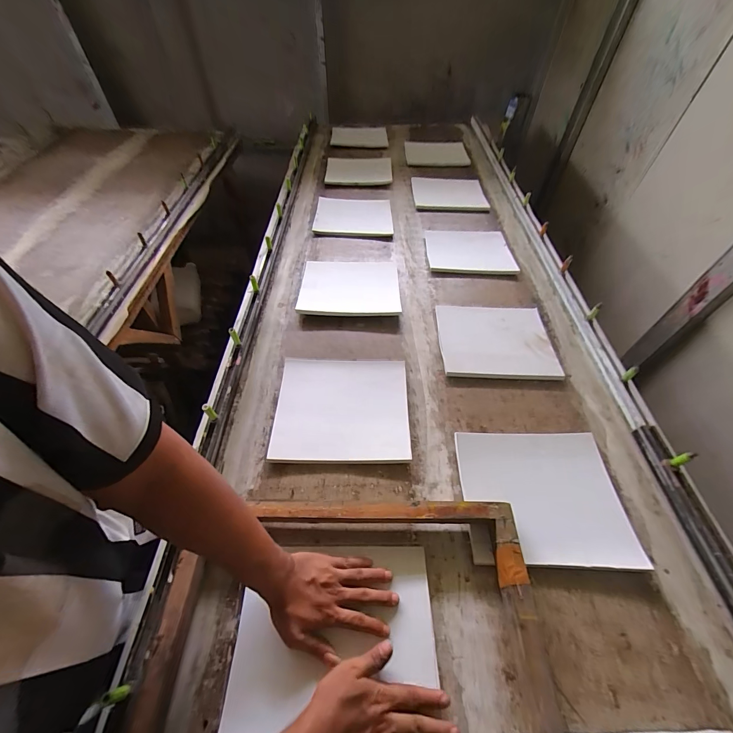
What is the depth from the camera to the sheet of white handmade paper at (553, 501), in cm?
57.9
